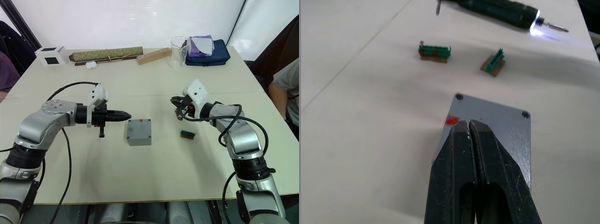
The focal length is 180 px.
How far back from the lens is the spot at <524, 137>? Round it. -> Its depth is about 14 cm.
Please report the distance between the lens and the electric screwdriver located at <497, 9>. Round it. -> Somewhere near 33 cm.
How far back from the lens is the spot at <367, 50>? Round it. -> The camera is 26 cm from the spot at <367, 50>.
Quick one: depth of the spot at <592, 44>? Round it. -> That's 34 cm.
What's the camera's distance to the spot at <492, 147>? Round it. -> Roughly 7 cm.
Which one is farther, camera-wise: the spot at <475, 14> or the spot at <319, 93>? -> The spot at <475, 14> is farther.
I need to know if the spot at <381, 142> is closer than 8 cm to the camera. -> No.
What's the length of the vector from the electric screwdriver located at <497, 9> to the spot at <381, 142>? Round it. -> I get 31 cm.
